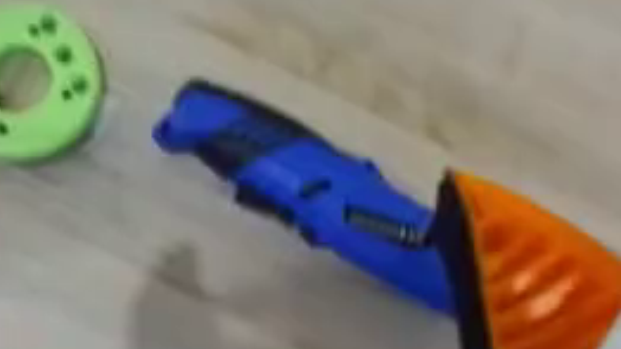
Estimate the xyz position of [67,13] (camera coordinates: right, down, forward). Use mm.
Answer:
(-141, -94, 488)

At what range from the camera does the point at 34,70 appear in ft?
1.569

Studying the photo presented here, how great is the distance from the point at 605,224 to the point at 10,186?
33.8 cm

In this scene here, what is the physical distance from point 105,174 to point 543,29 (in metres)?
0.268

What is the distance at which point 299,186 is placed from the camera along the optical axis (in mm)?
457

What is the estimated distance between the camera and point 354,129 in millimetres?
504

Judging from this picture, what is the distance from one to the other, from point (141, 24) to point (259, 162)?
0.113m

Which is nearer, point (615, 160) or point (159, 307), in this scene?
point (159, 307)

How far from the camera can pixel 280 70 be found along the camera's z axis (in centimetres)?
50.1

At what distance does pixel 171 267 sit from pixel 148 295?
2.1 cm

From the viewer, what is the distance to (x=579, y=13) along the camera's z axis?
0.528 m

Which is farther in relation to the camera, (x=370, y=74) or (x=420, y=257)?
(x=370, y=74)

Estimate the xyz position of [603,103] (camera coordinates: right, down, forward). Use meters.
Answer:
(0.167, -0.042, 0.525)

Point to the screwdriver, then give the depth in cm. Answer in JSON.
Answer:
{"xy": [309, 191], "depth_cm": 45.6}

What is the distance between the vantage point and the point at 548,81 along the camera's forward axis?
52.2 cm

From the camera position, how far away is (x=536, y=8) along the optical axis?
52.5cm

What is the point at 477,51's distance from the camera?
51.8cm
